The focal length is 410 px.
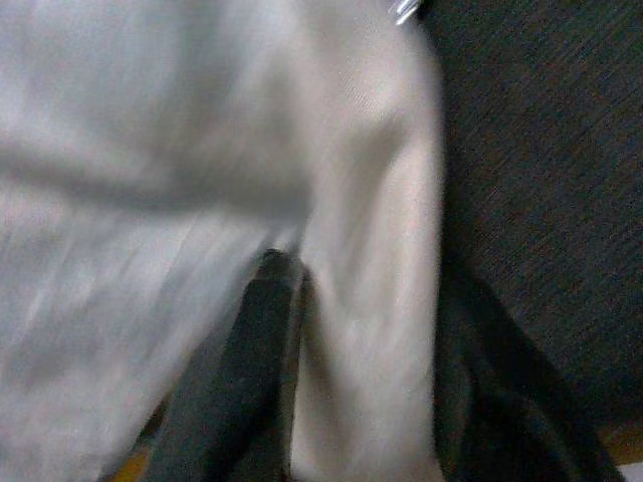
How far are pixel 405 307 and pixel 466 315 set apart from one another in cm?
1.2

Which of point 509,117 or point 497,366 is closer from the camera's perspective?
point 497,366

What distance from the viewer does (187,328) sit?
0.093 meters

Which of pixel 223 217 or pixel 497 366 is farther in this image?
pixel 223 217

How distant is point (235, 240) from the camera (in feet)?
0.299

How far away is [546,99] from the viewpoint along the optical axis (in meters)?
0.084

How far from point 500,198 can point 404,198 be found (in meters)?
0.022

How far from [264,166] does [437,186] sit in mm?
35

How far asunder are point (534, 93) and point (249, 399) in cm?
8.0

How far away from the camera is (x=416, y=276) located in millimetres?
75

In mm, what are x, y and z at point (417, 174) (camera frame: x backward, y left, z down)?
(-78, -18, -12)

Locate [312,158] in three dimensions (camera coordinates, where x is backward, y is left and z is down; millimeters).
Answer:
(-80, 2, -15)

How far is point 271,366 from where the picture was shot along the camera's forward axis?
0.060 m

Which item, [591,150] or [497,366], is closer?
[497,366]

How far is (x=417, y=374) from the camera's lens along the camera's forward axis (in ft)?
0.235

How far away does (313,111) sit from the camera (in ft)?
0.250

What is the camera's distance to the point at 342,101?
7.5 centimetres

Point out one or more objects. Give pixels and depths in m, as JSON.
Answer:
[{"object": "white cloth", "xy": [363, 301], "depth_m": 0.081}]
